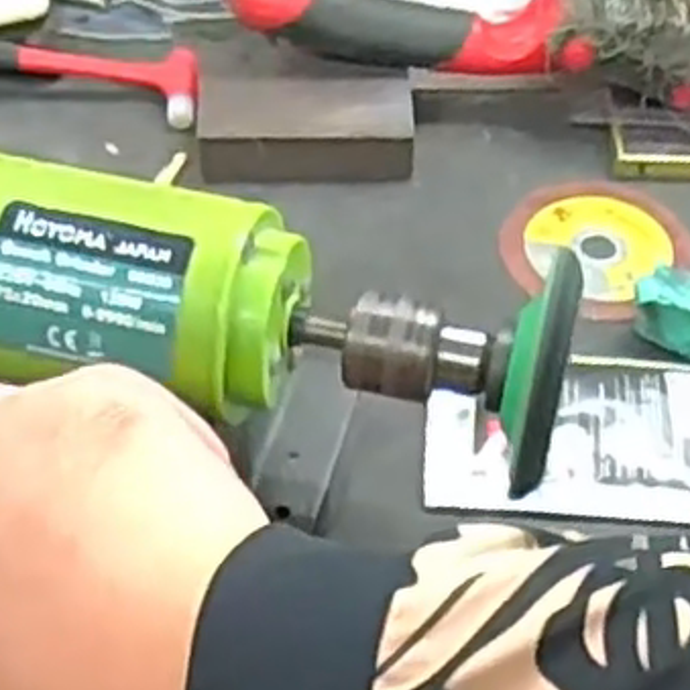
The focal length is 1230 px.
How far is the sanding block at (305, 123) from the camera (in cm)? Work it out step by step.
Edges: (195, 130), (415, 129)
Physical span ≈ 10.4 cm
Apparent span = √((415 − 195)² + (130 − 129)²) = 220 px
Distance = focal length × physical span / apparent span = 1230 × 10.4 / 220 = 58.1 cm
